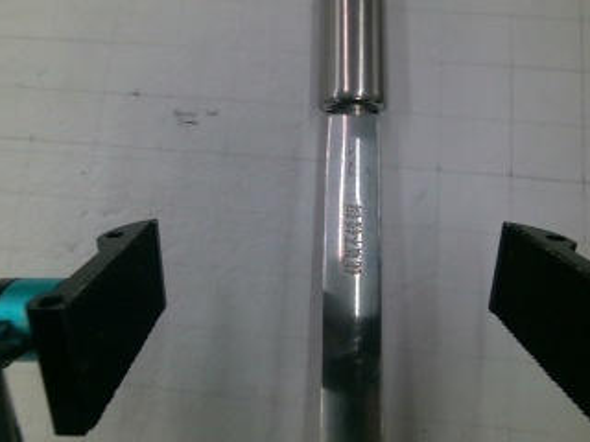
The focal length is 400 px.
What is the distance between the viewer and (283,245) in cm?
13.3

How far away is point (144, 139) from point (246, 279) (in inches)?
2.41

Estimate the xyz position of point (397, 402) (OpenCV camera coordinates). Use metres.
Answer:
(0.032, 0.057, 0.125)

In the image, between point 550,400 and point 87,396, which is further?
point 550,400

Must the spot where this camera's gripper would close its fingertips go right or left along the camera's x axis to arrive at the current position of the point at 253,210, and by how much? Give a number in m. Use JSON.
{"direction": "left", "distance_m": 0.022}

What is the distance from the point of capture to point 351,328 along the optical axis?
0.119 meters

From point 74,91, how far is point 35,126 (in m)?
0.019

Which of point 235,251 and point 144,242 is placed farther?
point 235,251

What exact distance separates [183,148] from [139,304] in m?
0.070

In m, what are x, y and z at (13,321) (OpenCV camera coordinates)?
(-0.049, 0.017, 0.068)

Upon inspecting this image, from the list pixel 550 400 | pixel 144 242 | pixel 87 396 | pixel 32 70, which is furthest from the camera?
pixel 32 70

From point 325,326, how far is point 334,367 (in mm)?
12

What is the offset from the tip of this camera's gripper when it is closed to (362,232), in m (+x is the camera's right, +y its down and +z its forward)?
(0.014, -0.004, 0.015)

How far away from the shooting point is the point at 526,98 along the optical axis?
138 mm

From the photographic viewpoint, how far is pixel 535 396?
0.407ft

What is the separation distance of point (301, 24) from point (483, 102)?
0.229 feet

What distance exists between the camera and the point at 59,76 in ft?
0.474

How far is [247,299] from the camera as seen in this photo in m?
0.131

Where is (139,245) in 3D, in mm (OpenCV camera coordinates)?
(-34, 5, 85)

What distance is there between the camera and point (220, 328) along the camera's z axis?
13.0 centimetres

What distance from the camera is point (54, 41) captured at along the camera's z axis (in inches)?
5.77

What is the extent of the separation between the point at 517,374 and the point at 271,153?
0.347 feet

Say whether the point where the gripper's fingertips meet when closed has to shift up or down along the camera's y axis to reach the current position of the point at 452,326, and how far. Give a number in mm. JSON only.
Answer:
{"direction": "down", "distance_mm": 26}

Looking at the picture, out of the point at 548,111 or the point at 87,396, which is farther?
the point at 548,111

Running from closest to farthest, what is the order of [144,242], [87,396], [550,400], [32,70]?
[87,396]
[144,242]
[550,400]
[32,70]

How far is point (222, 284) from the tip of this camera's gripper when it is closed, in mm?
39

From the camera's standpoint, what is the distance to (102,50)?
0.146 m
